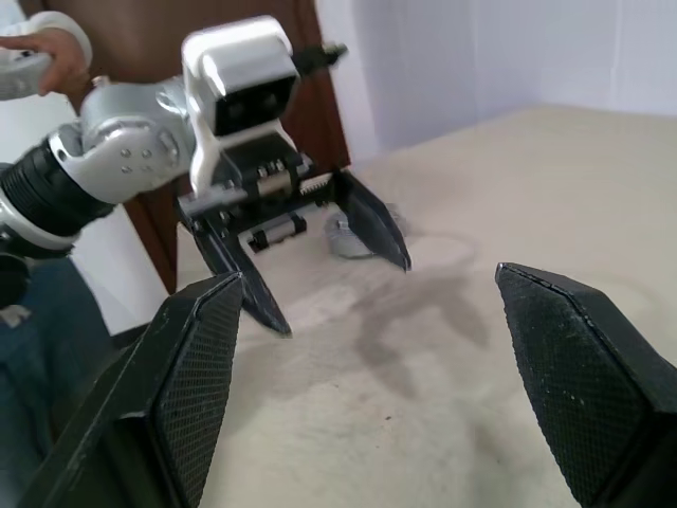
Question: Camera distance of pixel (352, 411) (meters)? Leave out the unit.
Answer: 0.304

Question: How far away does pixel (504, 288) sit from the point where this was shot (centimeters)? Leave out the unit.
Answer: 10.1

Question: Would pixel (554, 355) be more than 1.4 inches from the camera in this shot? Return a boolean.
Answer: True

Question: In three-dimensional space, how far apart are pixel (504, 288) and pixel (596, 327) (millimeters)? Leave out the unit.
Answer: 33

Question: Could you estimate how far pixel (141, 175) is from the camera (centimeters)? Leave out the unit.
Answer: 26.8

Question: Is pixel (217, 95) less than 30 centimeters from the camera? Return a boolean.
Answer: True

